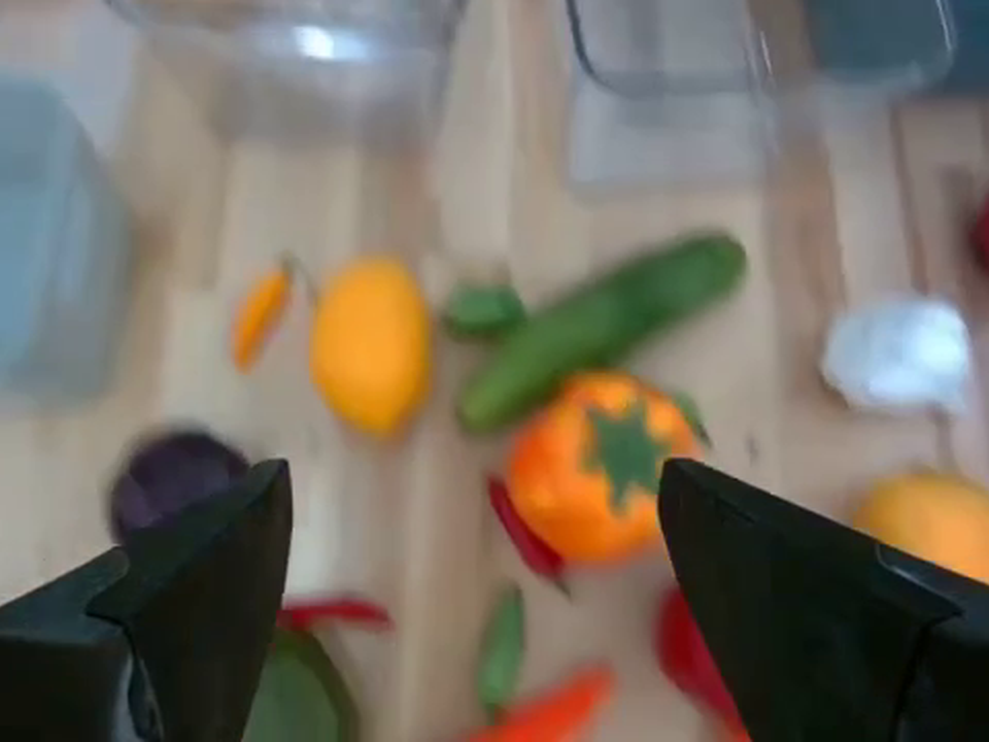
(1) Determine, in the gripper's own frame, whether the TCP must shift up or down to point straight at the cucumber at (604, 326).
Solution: down
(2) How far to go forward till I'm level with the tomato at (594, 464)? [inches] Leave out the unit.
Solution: 5.5
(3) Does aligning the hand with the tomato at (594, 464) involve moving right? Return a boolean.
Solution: true
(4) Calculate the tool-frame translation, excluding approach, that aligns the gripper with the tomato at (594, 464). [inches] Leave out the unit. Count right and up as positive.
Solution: [2.4, -2.6]
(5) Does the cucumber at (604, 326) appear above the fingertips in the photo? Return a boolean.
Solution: true
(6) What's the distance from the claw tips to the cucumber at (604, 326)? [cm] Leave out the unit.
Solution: 21.6
